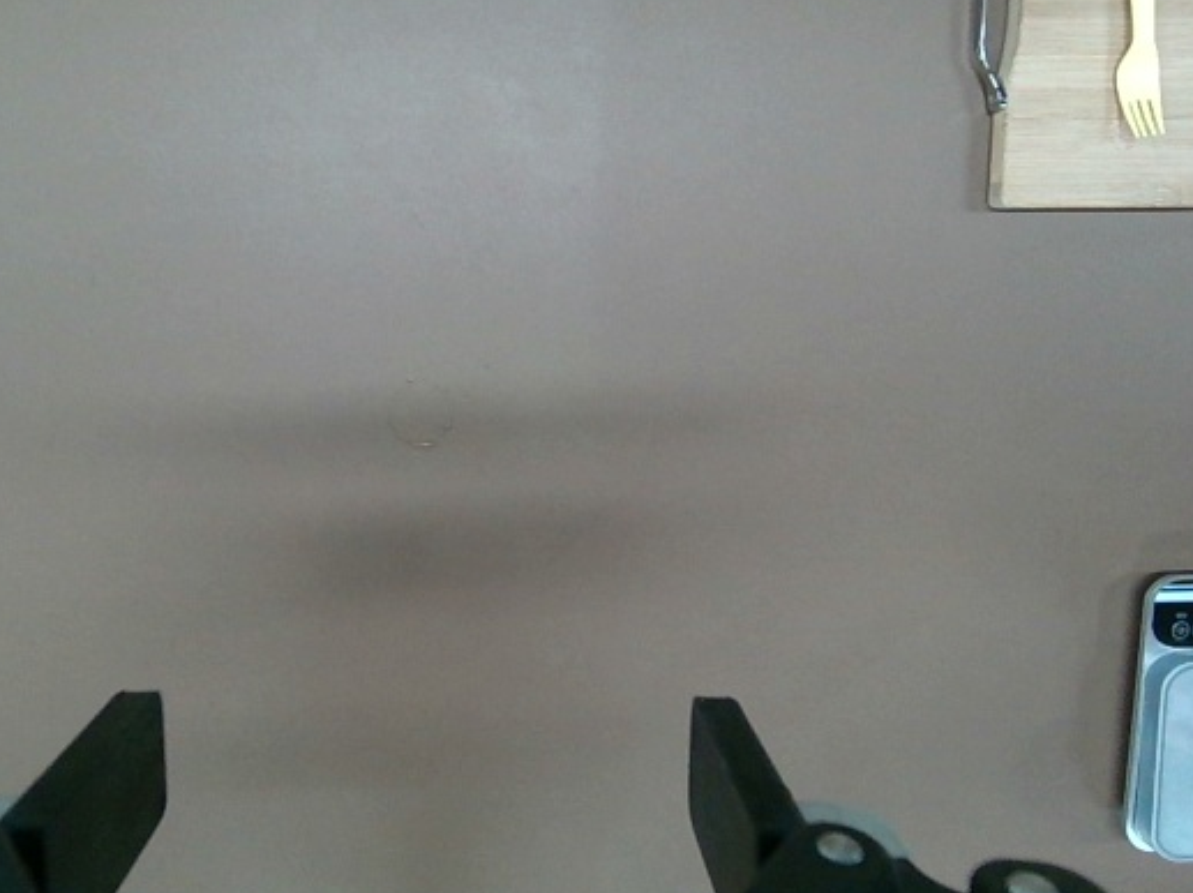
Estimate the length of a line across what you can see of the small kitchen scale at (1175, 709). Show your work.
True size ≈ 20.0 cm
Opposite edges: (1172, 575), (1172, 859)
Size in pixels = 859 - 575 = 284 px
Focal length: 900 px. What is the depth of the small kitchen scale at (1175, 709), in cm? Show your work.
Depth = focal length * true size / size in pixels = 900 * 20.0 / 284 = 63.4 cm
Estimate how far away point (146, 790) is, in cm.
14.6
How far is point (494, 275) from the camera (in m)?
0.57
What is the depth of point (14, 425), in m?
0.57
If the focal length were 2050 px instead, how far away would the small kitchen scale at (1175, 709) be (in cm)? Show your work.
Depth = focal length * true size / size in pixels = 2050 * 20.0 / 284 = 144.4 cm
